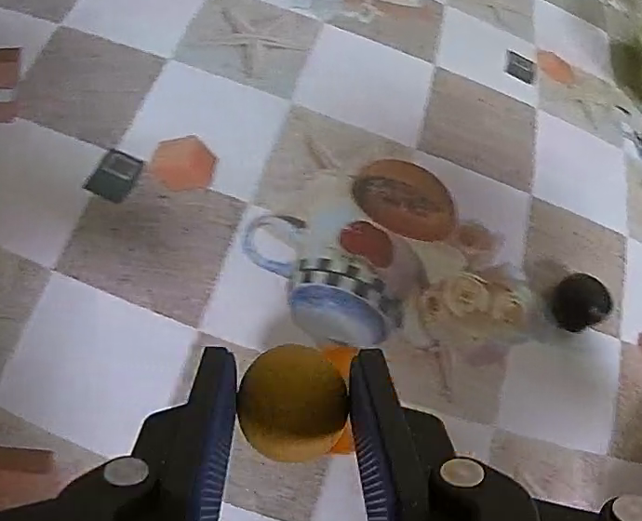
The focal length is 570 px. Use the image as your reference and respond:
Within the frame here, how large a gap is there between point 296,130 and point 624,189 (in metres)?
0.197

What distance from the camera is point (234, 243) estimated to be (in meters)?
0.241

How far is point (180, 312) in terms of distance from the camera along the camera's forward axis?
225 mm

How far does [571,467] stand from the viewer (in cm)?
23.4

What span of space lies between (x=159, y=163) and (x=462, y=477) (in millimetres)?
209

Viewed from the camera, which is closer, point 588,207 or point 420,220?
point 420,220

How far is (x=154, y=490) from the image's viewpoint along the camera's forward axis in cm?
7.2

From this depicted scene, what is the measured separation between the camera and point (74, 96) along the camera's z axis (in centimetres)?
25.1

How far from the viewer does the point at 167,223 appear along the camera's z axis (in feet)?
0.779

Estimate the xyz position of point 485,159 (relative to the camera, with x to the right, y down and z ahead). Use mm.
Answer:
(87, -52, 288)

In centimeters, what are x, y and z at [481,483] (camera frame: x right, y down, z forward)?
(2.2, 3.1, 7.3)

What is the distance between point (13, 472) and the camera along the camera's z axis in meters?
0.184

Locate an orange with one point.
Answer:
[339, 361]

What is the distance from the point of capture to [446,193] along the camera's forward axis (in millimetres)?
275

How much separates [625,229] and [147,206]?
0.834ft

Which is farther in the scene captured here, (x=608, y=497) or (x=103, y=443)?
(x=608, y=497)

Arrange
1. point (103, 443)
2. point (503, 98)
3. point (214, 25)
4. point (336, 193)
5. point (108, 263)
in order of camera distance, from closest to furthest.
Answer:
point (103, 443) → point (108, 263) → point (336, 193) → point (214, 25) → point (503, 98)

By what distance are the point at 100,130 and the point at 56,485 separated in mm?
158

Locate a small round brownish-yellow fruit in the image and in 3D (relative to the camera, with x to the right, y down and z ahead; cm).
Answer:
(292, 415), at (-0.5, 3.1, 11.2)
